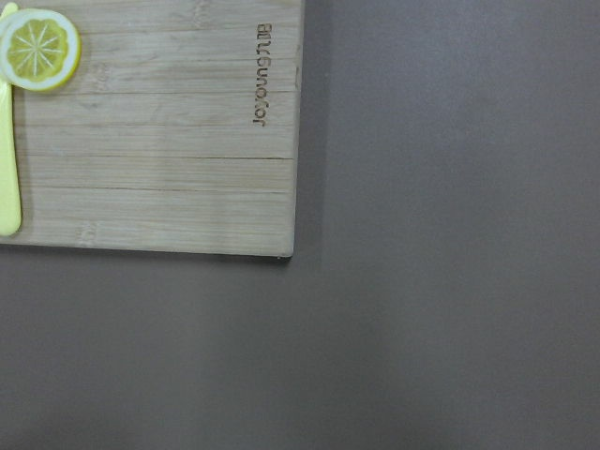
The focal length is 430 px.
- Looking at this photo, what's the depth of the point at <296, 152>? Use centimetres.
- 28.9 centimetres
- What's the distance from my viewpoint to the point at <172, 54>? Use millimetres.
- 301 millimetres
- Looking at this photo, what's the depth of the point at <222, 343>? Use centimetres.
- 29.9 centimetres
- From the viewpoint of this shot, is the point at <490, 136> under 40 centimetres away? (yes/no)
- yes
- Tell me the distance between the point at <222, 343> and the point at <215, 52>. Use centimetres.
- 19.9 centimetres
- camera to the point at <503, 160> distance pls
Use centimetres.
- 27.8 centimetres
